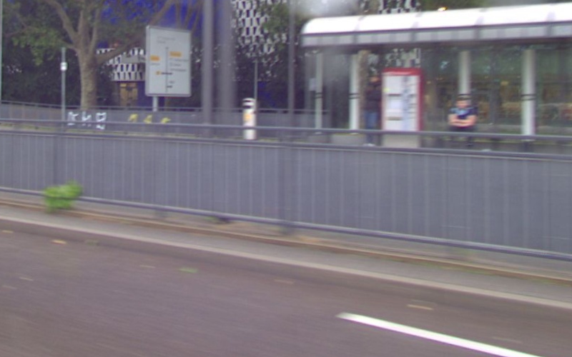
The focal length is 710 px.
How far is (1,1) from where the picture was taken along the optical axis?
44698mm

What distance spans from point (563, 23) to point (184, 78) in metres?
21.5

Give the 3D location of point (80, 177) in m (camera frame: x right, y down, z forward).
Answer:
(-2.22, 0.01, 7.56)

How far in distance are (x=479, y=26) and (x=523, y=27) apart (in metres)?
0.85

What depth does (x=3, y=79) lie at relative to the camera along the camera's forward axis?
52.6 m

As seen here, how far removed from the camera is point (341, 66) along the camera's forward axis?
4243 cm

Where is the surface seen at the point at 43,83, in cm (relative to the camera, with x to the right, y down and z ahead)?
(-1837, -684, 5188)

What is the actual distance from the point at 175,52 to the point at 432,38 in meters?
19.1

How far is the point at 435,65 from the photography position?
733 inches

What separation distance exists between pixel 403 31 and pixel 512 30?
88.6 inches

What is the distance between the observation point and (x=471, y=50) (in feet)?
60.3

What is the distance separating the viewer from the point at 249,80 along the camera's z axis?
46.5m

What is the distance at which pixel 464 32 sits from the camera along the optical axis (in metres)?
16.5

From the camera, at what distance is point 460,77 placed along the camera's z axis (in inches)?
728

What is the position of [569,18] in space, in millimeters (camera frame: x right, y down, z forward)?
(5637, -3232, 15624)

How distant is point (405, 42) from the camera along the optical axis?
745 inches
